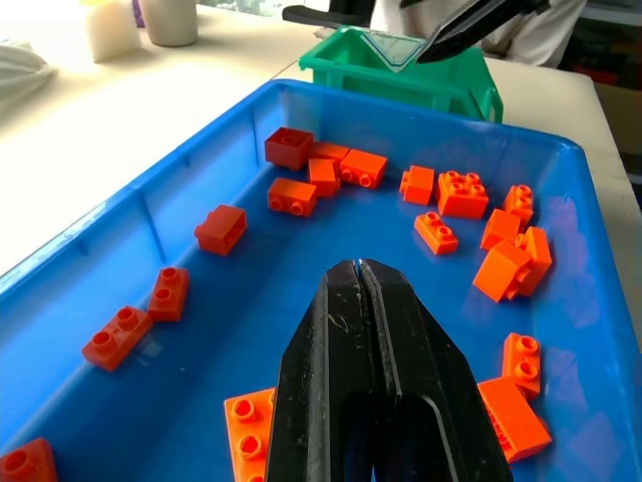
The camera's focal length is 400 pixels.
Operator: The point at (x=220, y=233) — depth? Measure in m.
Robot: 0.25 m
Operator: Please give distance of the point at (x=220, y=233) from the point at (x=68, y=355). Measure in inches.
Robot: 4 in
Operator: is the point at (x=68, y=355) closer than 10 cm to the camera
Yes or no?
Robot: no
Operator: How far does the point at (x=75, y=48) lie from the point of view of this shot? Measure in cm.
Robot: 54 cm
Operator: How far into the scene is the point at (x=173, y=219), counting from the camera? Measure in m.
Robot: 0.24 m
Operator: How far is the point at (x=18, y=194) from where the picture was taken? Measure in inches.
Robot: 12 in
